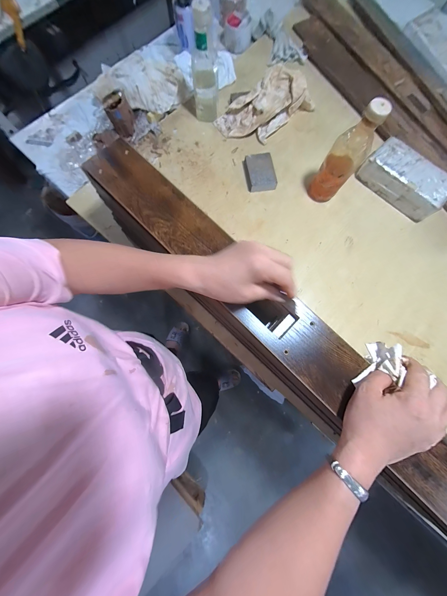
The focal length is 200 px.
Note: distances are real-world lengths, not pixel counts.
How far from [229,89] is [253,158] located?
0.973ft

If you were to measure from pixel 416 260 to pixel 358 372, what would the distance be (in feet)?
1.40

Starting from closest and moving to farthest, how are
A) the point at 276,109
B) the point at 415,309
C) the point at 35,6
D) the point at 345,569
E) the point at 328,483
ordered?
the point at 328,483
the point at 415,309
the point at 276,109
the point at 35,6
the point at 345,569

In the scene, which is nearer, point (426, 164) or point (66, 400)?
point (66, 400)

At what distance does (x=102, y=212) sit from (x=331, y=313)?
645mm

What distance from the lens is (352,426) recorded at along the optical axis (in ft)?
0.78

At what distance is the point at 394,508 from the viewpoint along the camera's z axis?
44.26 inches

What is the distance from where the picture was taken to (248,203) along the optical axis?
1.776 ft

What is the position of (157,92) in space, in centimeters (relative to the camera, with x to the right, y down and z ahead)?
(-19.0, -59.2, 58.4)

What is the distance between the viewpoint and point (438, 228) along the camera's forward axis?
527mm

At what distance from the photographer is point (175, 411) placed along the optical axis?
0.37m

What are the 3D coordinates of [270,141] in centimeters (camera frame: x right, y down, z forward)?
(13.4, -44.5, 57.7)

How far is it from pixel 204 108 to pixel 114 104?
0.777ft

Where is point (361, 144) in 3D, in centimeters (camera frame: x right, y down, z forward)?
(26.9, -29.9, 39.6)

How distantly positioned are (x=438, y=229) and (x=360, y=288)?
272mm

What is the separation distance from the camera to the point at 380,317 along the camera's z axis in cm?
47.4

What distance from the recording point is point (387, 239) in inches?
20.58

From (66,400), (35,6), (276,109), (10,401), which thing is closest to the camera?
(10,401)

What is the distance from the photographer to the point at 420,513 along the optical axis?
0.41 meters

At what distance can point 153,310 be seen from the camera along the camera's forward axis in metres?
1.32

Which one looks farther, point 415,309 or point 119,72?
point 119,72

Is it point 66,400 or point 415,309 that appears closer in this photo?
point 66,400

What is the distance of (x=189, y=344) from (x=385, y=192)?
3.680 feet
